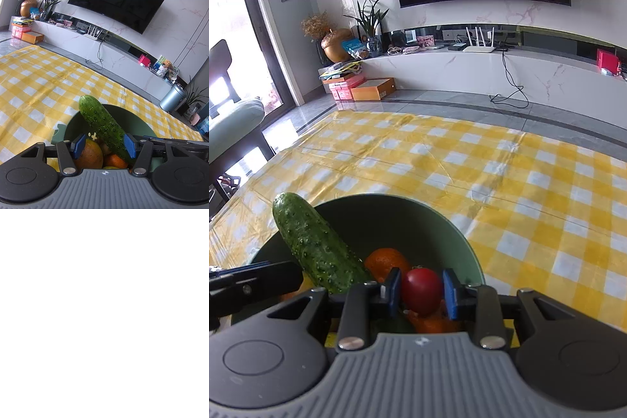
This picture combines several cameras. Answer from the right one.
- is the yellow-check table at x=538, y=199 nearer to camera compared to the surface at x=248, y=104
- yep
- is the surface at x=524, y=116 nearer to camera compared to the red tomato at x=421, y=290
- nope
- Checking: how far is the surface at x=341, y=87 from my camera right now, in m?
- 1.832m
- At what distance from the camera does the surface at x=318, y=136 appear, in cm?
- 51.0cm
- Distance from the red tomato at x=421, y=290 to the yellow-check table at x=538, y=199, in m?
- 0.207m
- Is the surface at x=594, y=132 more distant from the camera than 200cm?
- nope
